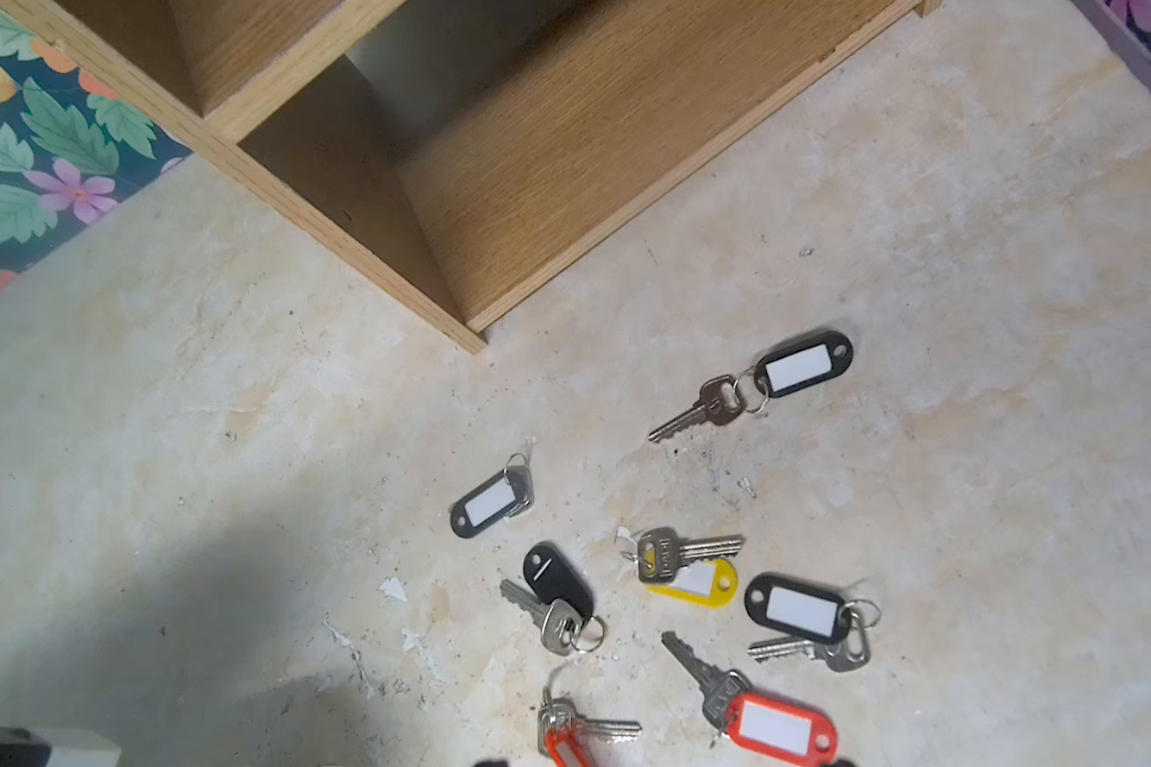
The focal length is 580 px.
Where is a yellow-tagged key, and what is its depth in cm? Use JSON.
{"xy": [707, 585], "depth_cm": 28.1}
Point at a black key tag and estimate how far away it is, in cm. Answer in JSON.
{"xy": [793, 606], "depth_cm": 26.6}
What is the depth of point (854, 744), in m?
0.248
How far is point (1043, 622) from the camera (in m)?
0.238
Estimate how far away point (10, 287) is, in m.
0.534
